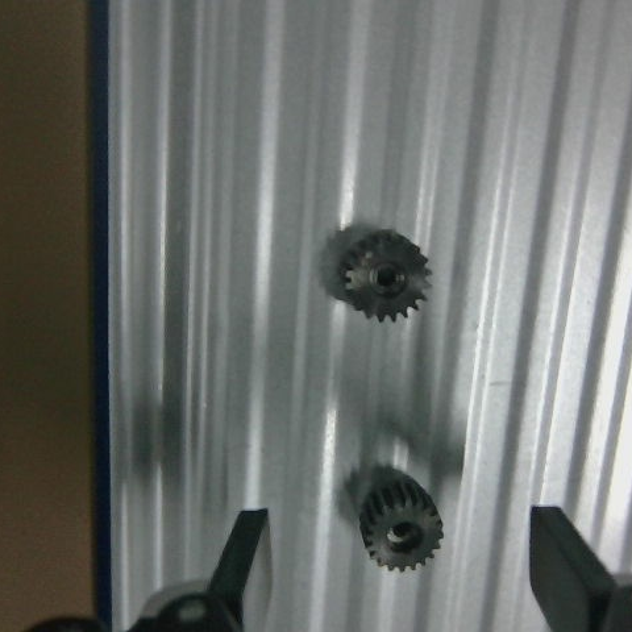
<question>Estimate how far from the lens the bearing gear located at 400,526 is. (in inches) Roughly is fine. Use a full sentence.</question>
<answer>The bearing gear located at 400,526 sits 7 inches from the camera.</answer>
